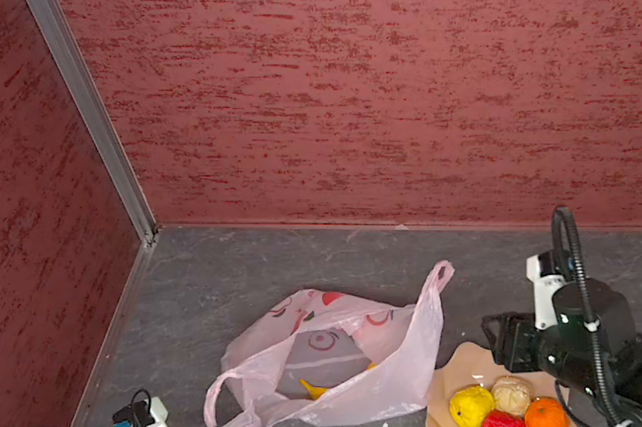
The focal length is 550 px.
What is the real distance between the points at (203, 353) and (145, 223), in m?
0.392
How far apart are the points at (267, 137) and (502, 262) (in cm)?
55.2
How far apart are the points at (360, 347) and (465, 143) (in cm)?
45.4
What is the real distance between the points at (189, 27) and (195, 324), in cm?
53.5
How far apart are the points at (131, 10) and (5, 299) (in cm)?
49.9
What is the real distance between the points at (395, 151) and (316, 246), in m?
0.274
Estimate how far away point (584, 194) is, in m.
1.192
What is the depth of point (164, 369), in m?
1.011
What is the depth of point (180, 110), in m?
1.036
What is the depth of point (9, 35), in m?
0.818
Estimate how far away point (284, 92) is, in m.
1.001
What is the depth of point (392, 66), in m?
0.959
